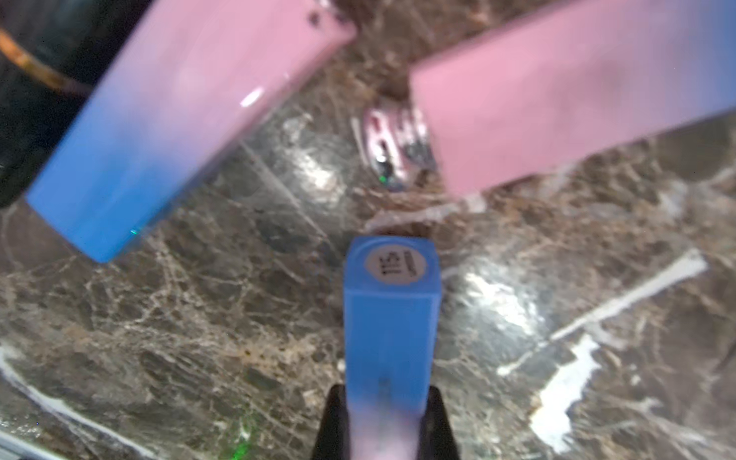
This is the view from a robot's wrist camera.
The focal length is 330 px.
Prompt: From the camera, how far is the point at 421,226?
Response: 0.079 meters

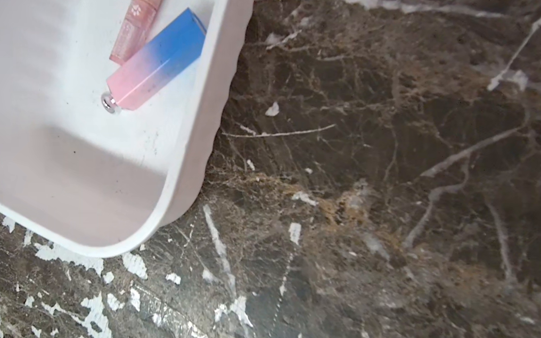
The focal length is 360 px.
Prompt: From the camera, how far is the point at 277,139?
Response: 0.219 meters

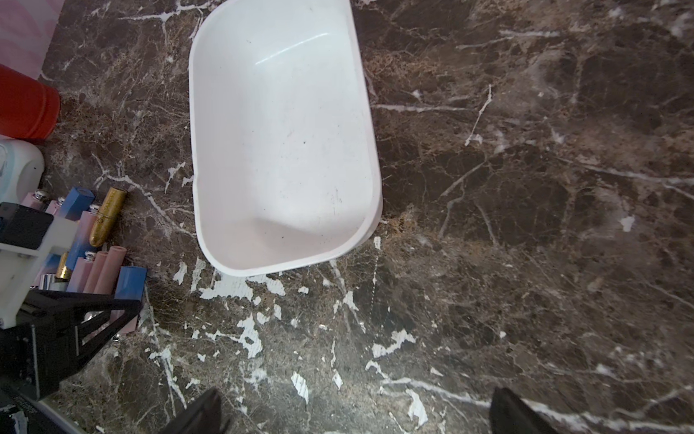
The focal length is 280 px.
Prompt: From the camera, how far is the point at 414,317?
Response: 0.242 meters

